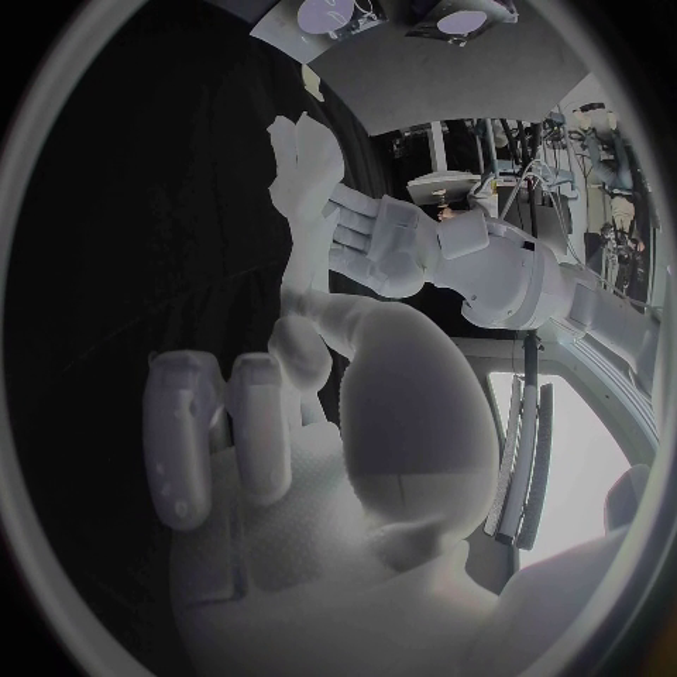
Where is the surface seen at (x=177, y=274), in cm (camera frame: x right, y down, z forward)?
(-36.1, -11.7, 34.0)

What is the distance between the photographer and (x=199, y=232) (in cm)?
37.4

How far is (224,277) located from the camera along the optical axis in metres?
0.46

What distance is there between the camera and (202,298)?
406 mm

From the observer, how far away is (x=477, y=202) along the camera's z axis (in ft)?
3.89

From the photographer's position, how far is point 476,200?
3.916 ft

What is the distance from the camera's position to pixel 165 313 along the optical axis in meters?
0.33

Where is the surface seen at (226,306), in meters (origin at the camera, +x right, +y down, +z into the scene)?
(-0.296, -0.068, 0.471)

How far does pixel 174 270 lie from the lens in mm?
332

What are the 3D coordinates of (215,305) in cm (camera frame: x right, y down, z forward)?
(-31.3, -6.8, 43.9)

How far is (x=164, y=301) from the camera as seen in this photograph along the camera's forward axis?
320 mm

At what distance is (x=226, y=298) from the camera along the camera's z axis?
468mm
